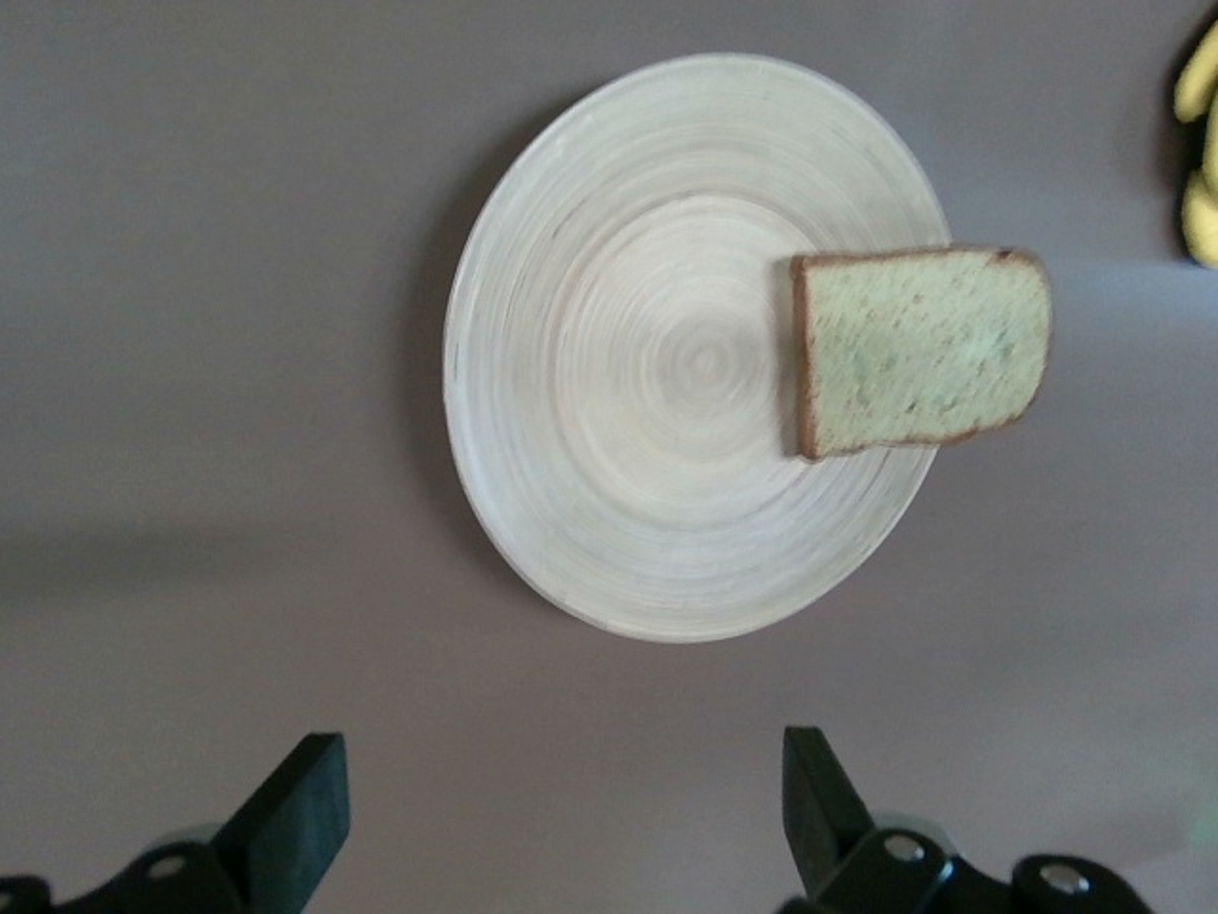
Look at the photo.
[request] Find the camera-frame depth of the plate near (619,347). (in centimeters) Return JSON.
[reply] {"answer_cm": 39.3}
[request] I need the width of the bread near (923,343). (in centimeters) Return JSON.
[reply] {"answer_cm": 14.2}
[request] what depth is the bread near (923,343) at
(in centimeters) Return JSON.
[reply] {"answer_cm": 41.3}
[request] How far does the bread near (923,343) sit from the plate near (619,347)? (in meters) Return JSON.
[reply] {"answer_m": 0.173}
